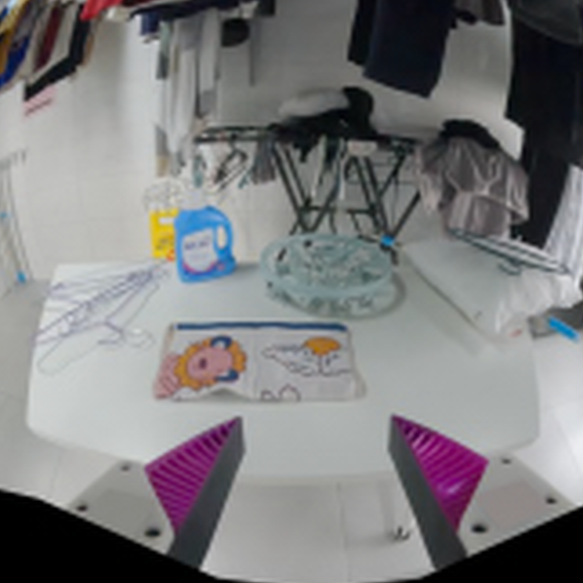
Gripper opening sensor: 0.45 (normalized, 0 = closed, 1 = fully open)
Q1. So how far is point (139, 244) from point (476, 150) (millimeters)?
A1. 2035 mm

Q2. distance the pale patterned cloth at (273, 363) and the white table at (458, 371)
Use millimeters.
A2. 347 mm

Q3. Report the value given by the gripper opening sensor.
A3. The gripper opening sensor reads 0.45 on a normalized scale.

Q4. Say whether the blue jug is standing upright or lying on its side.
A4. Standing upright.

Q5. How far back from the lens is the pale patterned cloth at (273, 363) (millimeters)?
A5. 538 mm

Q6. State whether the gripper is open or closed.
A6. The gripper is open.

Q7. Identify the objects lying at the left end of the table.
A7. They are thin wire clothes hangers.

